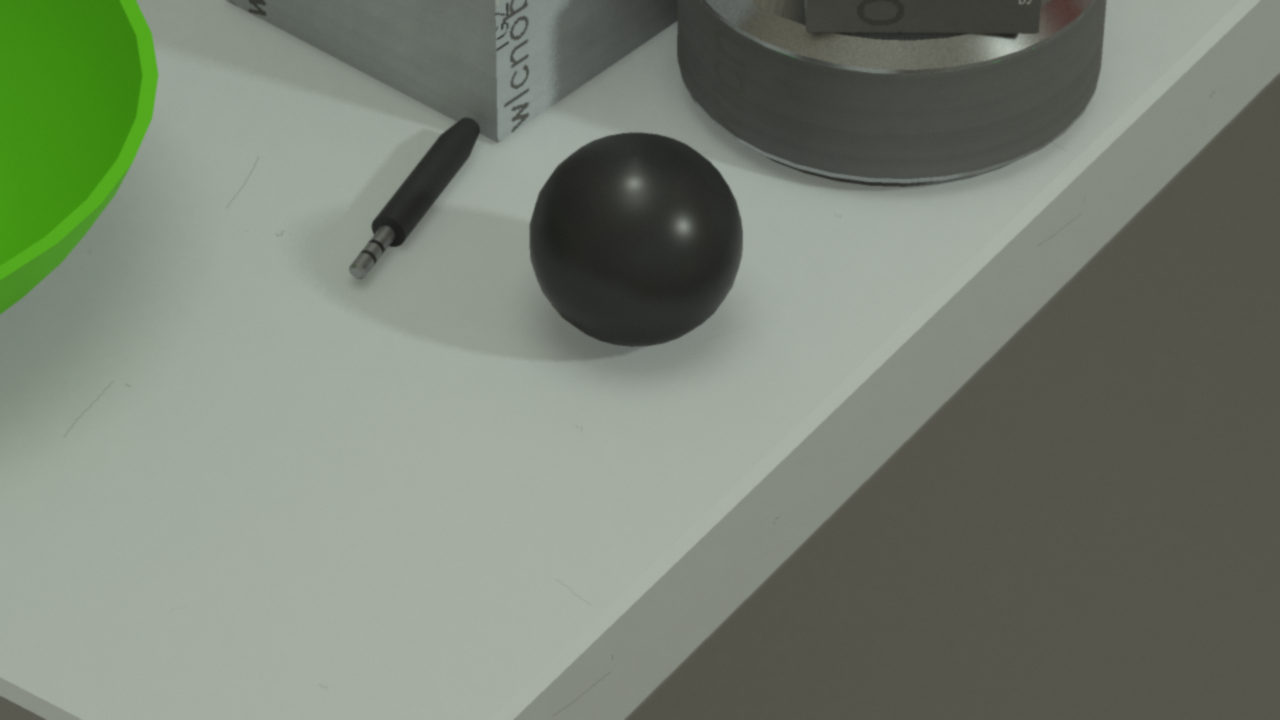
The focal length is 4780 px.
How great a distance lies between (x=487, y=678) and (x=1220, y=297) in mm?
1543

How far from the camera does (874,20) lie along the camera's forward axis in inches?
35.85

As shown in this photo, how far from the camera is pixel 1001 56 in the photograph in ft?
3.002

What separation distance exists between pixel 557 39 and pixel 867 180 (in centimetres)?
6.9

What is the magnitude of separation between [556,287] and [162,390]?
76 millimetres

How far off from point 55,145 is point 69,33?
0.077ft

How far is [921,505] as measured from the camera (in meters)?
2.213

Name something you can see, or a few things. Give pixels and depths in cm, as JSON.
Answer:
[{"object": "plug", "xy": [418, 193], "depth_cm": 92.1}]

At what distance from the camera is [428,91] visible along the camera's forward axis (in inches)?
37.39

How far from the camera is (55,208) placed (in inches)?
35.48

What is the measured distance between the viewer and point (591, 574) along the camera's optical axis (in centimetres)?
84.6

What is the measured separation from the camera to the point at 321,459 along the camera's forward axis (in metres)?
0.870

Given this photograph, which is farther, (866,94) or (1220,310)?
(1220,310)

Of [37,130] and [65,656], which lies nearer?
[65,656]

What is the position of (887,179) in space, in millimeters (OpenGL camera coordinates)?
(48, 35, -928)

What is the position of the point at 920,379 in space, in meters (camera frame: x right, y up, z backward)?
(0.054, -0.004, -0.912)

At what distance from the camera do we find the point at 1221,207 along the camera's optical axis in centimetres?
239.0

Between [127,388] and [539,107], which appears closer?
[127,388]
